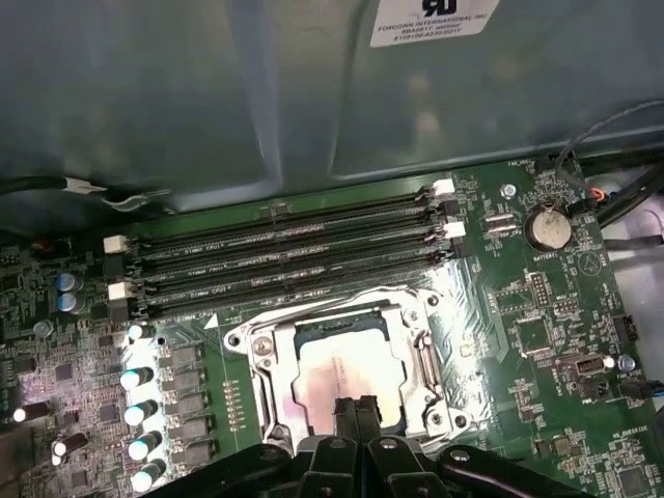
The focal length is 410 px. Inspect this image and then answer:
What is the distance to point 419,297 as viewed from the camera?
193 mm

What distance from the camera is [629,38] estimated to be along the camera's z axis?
0.125m

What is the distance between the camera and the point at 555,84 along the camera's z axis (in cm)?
14.5

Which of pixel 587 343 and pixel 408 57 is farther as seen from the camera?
pixel 587 343

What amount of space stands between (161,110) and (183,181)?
0.182 ft

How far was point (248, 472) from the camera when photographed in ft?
0.320

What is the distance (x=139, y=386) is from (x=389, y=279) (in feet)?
0.401

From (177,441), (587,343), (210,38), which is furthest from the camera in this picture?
(587,343)

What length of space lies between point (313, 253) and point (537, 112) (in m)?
0.112

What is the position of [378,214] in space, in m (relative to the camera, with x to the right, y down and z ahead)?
(0.023, -0.019, 0.200)

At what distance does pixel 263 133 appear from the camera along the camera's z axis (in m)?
0.142

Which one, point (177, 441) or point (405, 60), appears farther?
point (177, 441)

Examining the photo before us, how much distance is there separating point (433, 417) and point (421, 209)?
96 mm

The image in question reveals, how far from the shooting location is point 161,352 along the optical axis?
0.601ft

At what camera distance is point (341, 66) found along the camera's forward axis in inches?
4.36

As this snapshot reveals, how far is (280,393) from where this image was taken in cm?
18.0

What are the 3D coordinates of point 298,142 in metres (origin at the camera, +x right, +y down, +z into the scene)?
(-0.012, -0.041, 0.153)

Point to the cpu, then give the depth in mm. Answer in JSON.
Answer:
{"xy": [334, 377], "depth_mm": 180}
